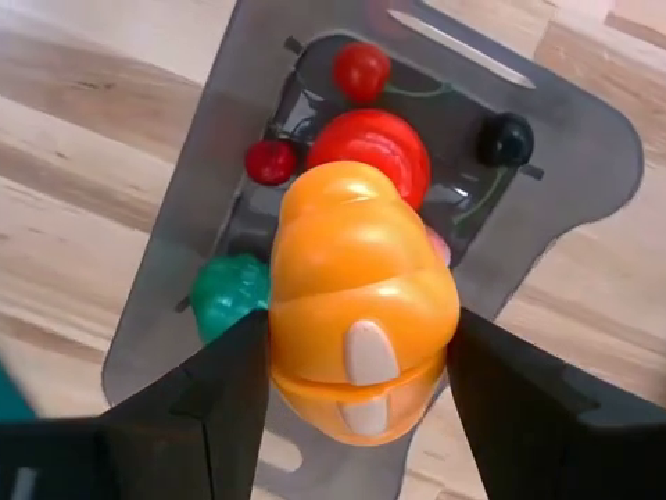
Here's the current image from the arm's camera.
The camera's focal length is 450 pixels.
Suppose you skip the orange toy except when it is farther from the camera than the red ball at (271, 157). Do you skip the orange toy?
yes

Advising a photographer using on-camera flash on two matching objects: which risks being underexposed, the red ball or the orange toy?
the red ball

